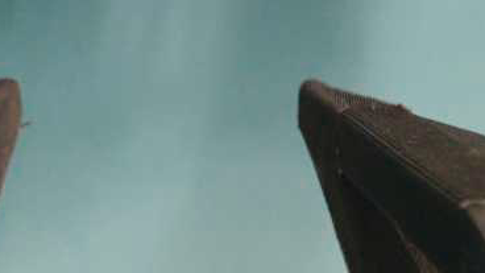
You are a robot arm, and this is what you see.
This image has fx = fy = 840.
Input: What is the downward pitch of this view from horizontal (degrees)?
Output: 79°
